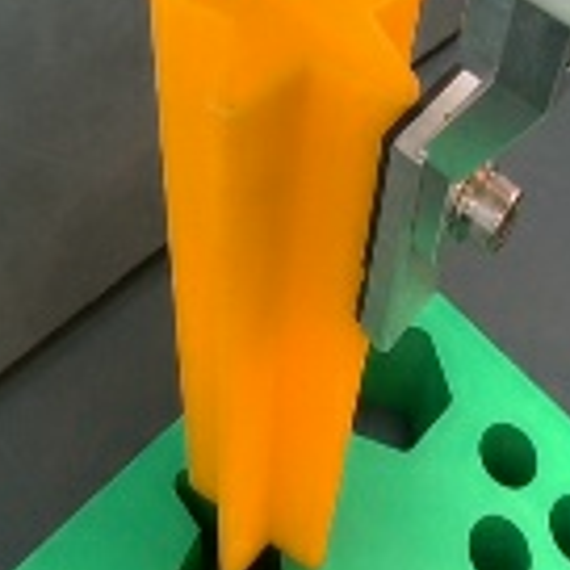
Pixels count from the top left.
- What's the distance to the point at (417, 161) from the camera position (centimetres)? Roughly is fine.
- I'd estimate 11 centimetres.
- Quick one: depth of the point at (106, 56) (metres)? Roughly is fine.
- I'd say 0.34 metres.
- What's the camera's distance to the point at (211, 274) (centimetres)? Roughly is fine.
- Close to 14 centimetres.
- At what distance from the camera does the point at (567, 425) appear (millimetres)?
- Maybe 260 millimetres.
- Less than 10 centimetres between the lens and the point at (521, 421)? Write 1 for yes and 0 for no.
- 0
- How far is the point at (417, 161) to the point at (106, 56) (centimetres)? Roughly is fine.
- I get 27 centimetres.
